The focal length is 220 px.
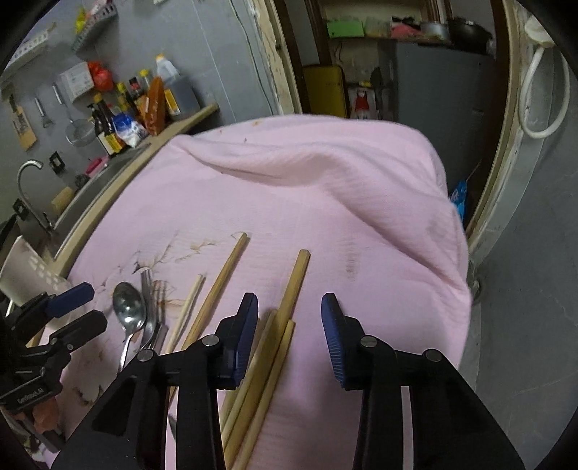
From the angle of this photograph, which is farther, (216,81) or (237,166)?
(216,81)

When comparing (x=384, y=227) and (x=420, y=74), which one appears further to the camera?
(x=420, y=74)

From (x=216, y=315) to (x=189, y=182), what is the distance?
7.50 inches

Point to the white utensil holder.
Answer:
(25, 271)

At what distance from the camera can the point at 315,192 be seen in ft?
0.642

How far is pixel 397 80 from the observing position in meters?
0.636

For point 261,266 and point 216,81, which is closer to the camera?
point 261,266

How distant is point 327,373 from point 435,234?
0.361ft

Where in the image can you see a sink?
(90, 188)

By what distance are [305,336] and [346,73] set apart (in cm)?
186.3

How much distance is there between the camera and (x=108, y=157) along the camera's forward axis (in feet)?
2.103

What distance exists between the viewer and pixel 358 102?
1233mm

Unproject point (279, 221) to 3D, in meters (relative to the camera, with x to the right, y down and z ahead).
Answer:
(-0.006, -0.017, 0.187)

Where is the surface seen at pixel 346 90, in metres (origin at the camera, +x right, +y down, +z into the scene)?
(0.447, -1.130, 1.341)

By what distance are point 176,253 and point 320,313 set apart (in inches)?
5.76

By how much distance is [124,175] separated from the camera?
0.410m

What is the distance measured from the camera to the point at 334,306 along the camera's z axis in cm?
10.6

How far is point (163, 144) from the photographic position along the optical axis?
18.28 inches

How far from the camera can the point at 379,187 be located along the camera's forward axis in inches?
5.70
